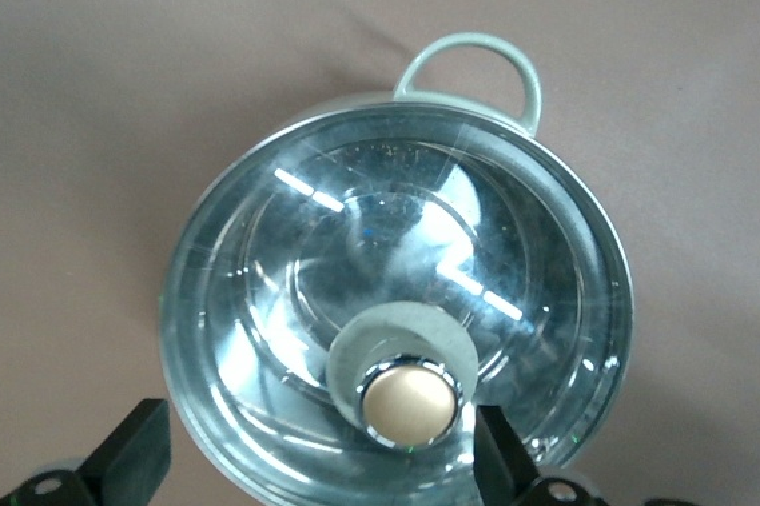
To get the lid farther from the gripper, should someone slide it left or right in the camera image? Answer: Right.
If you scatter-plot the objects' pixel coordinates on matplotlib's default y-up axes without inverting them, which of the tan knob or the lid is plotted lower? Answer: The lid.
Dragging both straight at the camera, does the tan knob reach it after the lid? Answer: No.
